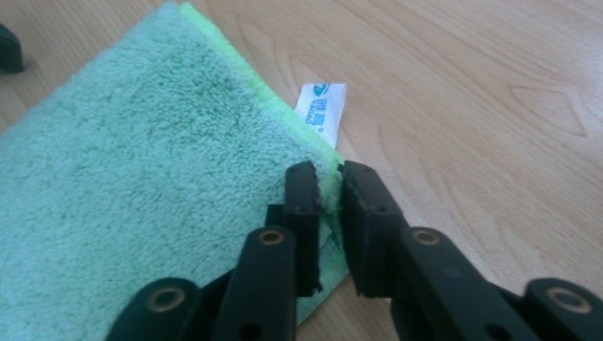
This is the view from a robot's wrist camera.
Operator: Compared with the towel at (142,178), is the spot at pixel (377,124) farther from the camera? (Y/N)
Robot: Y
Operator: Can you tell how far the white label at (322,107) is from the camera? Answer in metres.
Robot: 0.105 m
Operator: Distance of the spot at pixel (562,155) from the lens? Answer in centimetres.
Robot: 11.4 cm
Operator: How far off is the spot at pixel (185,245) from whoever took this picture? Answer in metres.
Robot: 0.088 m
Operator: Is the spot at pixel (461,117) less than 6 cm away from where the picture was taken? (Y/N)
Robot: N
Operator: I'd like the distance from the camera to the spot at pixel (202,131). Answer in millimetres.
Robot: 95 mm
